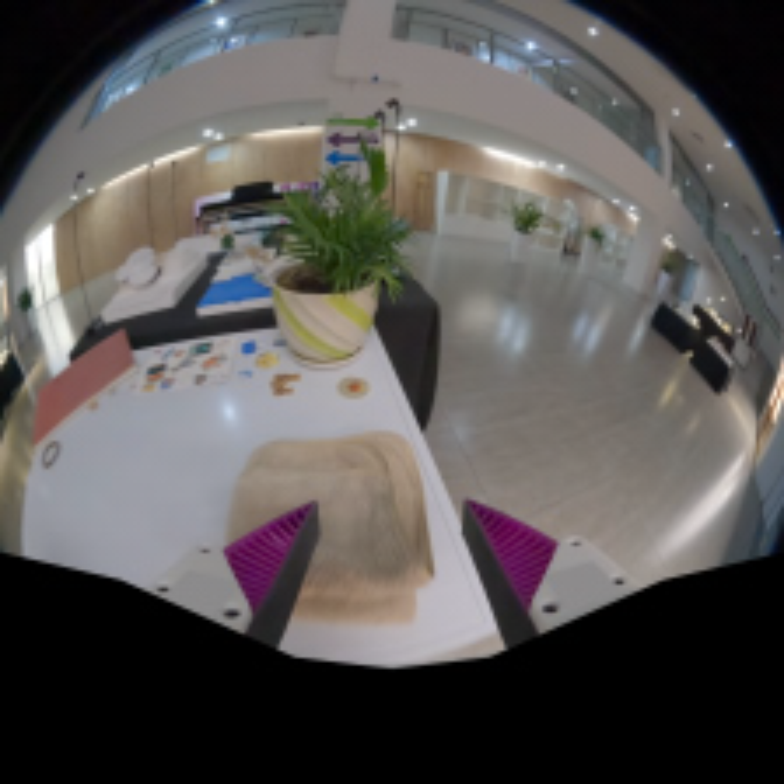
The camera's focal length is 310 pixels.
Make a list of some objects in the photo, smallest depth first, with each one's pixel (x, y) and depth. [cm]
beige towel: [372, 554]; 27.0 cm
potted green plant: [344, 239]; 39.0 cm
round wooden coaster: [351, 386]; 49.0 cm
sticker sheet: [211, 358]; 51.4 cm
blue folder: [239, 288]; 75.4 cm
potted green plant: [526, 215]; 405.4 cm
potted green plant: [593, 239]; 458.8 cm

